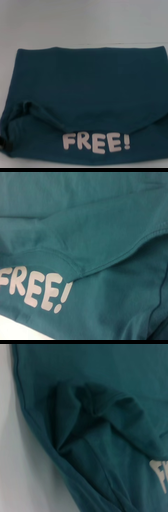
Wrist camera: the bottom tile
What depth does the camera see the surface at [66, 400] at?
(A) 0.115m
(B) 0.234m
B
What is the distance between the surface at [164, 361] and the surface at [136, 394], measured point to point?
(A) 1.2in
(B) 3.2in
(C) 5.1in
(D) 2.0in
C
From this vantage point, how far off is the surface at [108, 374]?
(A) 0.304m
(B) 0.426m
A
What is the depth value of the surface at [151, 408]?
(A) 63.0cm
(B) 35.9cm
B
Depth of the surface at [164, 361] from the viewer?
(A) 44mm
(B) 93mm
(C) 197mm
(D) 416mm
D
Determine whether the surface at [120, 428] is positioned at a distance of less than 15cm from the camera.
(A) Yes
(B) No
B
